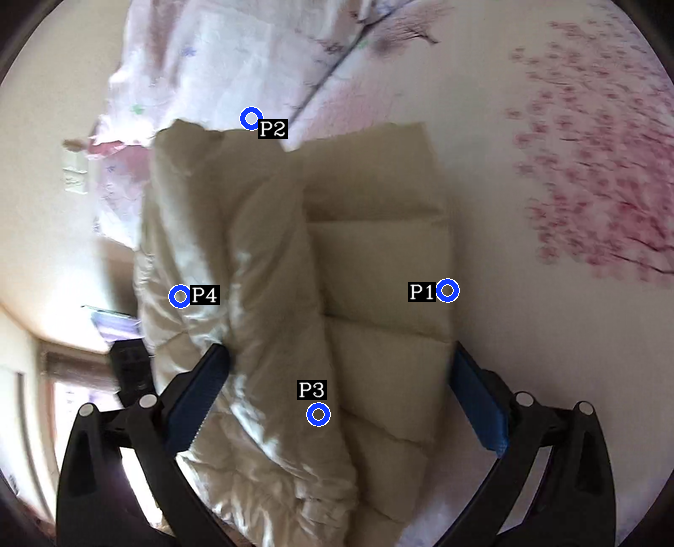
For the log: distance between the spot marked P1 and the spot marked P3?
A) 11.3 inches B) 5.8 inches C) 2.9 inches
C
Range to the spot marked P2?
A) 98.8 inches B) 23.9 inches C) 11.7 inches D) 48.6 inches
C
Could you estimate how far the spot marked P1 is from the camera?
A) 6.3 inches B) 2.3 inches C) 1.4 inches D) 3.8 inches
D
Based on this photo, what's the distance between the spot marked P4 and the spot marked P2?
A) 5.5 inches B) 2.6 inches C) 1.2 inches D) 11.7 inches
D
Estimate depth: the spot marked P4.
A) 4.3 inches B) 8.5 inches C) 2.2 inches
A
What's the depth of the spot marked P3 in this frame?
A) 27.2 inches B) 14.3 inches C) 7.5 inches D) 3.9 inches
D
